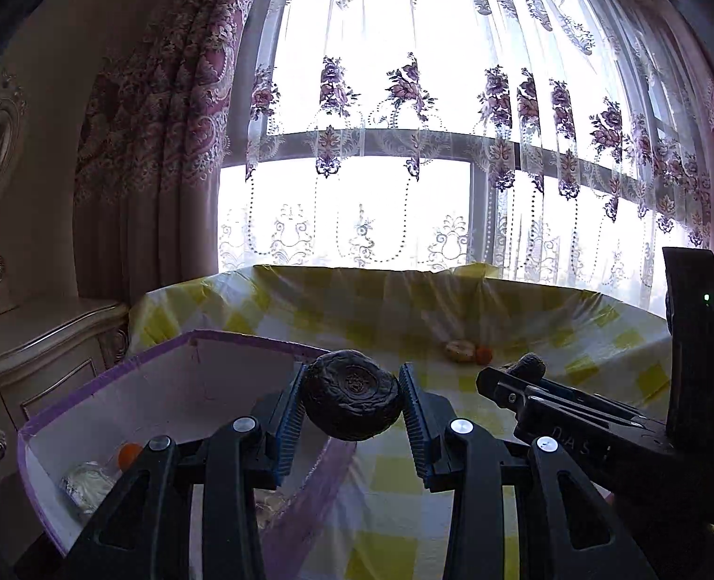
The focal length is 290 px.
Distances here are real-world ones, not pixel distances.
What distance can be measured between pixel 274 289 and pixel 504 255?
0.554 metres

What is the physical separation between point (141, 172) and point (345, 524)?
666mm

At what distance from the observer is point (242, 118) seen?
65.7 centimetres

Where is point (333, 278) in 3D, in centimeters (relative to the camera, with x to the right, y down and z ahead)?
(-4.9, -2.4, 60.5)

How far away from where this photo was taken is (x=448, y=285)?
1.942 feet

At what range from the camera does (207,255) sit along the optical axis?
52.6cm

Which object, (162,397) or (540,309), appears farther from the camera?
(540,309)

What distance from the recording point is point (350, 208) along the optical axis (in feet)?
2.126

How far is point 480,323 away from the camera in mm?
580

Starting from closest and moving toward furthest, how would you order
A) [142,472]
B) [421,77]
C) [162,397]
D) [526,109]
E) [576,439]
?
[142,472] → [576,439] → [162,397] → [526,109] → [421,77]

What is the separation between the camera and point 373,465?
11.43 inches

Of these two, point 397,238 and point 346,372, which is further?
point 397,238

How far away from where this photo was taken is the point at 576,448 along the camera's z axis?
0.072 m

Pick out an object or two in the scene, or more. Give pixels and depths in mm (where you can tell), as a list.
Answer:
- small orange fruit (128, 454)
- cream carved cabinet (40, 359)
- dark wrinkled round fruit (351, 395): 100 mm
- purple-edged white box (119, 387): 238 mm

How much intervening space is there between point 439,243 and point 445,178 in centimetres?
17.4

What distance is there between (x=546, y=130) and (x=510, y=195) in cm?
22.8

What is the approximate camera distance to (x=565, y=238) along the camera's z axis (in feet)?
1.865

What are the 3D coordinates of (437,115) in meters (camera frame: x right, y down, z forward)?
(0.208, -0.454, 0.632)
